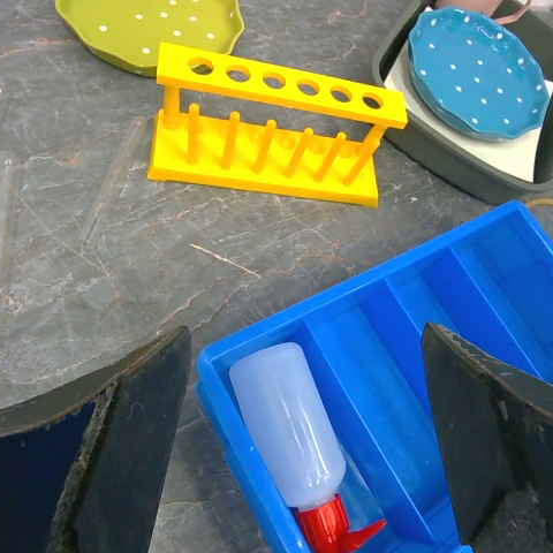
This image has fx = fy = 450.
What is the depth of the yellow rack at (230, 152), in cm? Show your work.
Real span ≈ 22.1 cm
Edge pixels: (159, 111), (380, 138)
Span in the image = √((380 − 159)² + (138 − 111)²) = 223 px
Distance = focal length × real span ÷ span in the image = 450 × 22.1 ÷ 223 = 44.6 cm
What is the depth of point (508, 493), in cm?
8.5
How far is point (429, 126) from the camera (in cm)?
47.7
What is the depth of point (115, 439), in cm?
9.2
